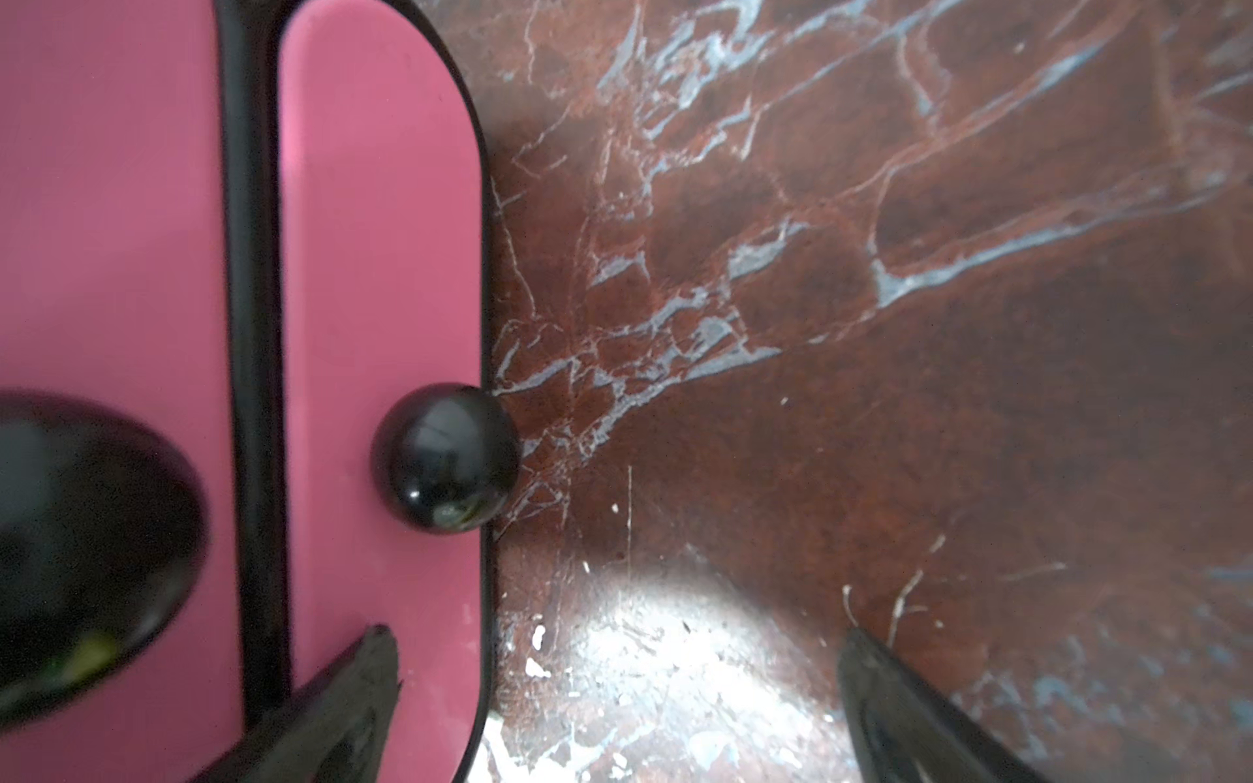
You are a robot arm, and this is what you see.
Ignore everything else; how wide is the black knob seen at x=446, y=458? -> 0.029m
